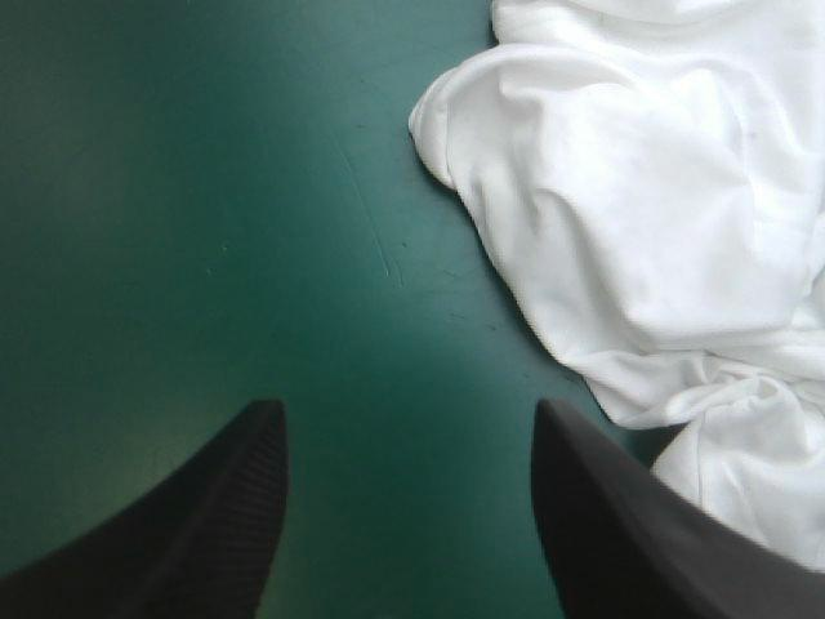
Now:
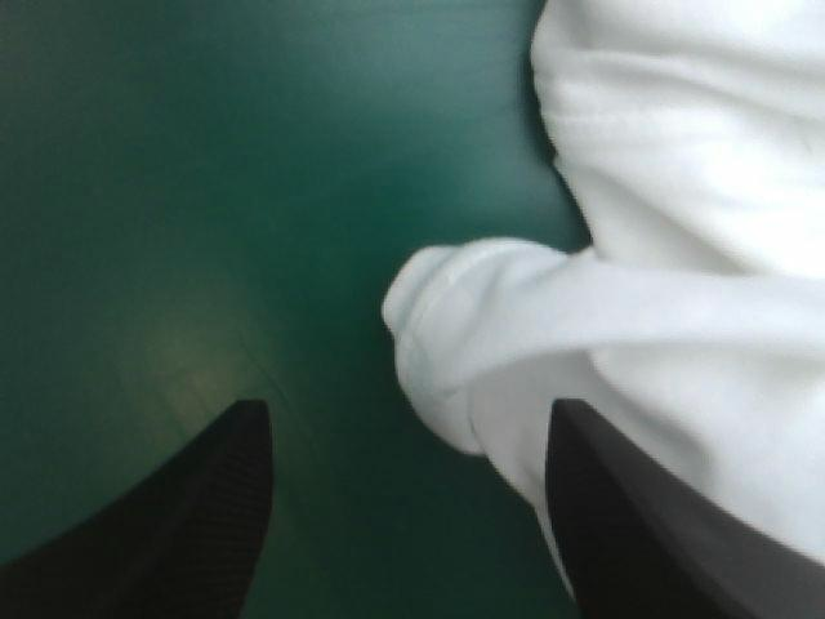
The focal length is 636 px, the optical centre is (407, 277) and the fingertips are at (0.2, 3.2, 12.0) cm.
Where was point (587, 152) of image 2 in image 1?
[511, 32]
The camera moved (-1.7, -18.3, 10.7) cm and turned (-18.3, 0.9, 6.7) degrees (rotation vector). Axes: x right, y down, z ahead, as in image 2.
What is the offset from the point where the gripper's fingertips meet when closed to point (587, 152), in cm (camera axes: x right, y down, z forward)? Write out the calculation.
Match in image 1: (511, 32)
Lens distortion: small
With the camera's turn undone = (511, 32) rotated by (18.3, -0.9, -6.7) degrees = (473, -257)
Parallax in y = -257 - 152 = -409 px
Pixels from centre = -257 - 277 = -534 px
Depth = (focal length * move down - pixels from centre * move ahead) / parallax = (636 * (-18.3) - (-534) * 10.7) / (-409) = (-11638.8 - (-5713.8)) / (-409) = -5925 / (-409) = 14.5 cm
Right of the camera = (x - centre x) * depth / focal length = (587 - 407) * 14.5 / 636 = 4.1 cm
Down from the camera = (y - centre y) * depth / focal length = (152 - 277) * 14.5 / 636 = -2.8 cm
Offset = (right, down, depth) - fingertips = (4.1, -2.8, 14.5) - (0.2, 3.2, 12.0) = (3.9, -6.0, 2.5) cm
Between the fingers? no
